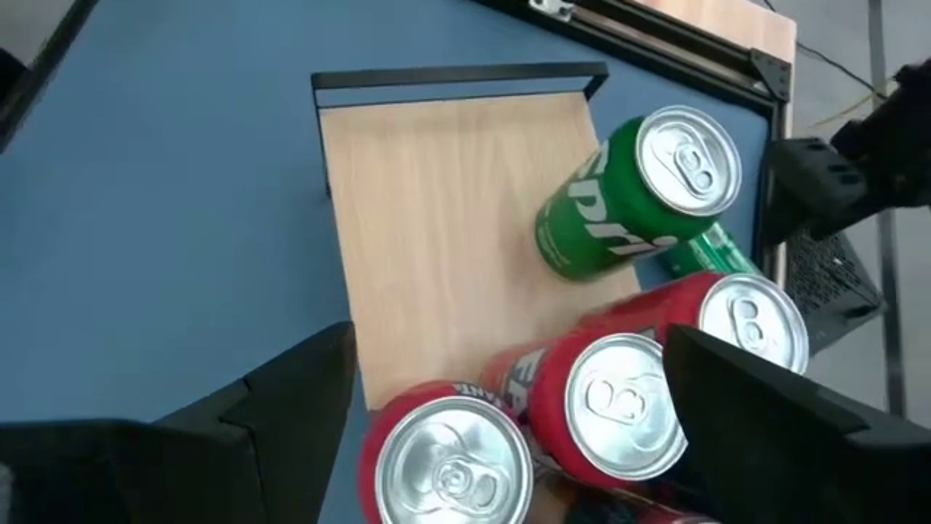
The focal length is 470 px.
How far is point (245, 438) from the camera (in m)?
0.060
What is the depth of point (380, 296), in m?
0.281
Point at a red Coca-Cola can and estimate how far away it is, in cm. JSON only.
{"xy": [579, 383], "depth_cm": 17.2}
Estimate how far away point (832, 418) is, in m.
0.065
